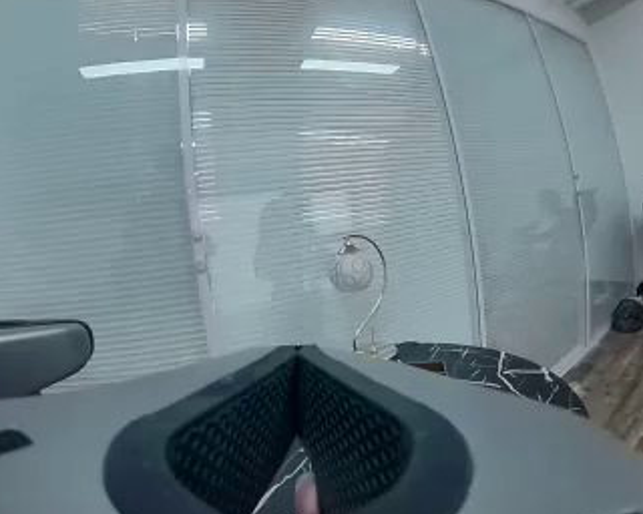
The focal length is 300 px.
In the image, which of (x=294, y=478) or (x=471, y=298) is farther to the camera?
(x=471, y=298)

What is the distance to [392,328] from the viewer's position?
3.806ft

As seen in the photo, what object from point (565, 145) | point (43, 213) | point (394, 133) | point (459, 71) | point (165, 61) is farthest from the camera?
point (565, 145)

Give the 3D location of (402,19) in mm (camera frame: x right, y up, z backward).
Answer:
(406, 1099, -1131)

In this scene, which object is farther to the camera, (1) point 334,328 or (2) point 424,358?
(1) point 334,328

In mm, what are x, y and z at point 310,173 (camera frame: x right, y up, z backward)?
(-37, 288, -1018)

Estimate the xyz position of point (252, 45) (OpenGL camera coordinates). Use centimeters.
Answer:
(-25.1, 76.9, -91.6)

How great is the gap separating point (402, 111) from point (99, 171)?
3.776 ft

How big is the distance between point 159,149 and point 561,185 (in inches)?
82.72

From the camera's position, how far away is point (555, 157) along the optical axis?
5.006 ft

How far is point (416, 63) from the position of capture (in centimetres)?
115.6

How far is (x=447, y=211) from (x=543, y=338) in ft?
3.338

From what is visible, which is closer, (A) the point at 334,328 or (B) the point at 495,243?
(A) the point at 334,328

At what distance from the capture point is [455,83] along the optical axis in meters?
1.228

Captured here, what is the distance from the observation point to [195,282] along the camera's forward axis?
0.898 metres

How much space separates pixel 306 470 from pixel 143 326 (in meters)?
0.635

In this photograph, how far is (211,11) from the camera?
849mm

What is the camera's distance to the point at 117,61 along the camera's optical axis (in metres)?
0.749

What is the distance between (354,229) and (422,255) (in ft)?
1.050

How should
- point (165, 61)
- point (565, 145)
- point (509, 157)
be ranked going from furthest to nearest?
point (565, 145)
point (509, 157)
point (165, 61)

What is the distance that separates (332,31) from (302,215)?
78.7 centimetres

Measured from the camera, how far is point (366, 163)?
3.576ft

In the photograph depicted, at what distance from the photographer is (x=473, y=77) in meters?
1.273
